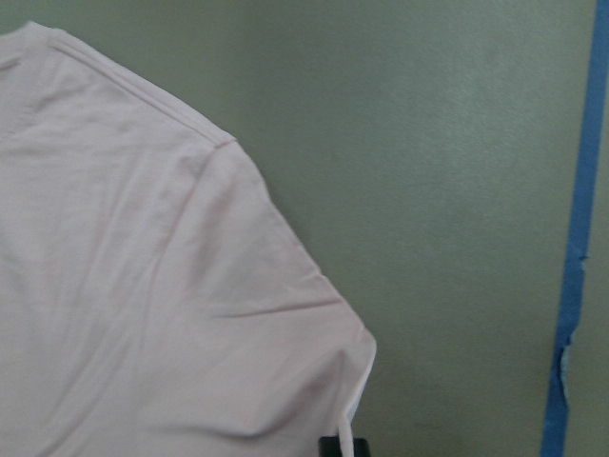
point (110,324) camera range - 23.0 cm
lens-to-point (147,45) distance - 26.5 cm
depth at point (200,45) - 26.2 cm
point (238,341) to point (147,45) dist - 18.4 cm
shallower of point (238,341) and point (88,104) - point (238,341)
point (159,247) depth from viewpoint - 23.7 cm
point (33,278) depth from viewpoint - 24.0 cm
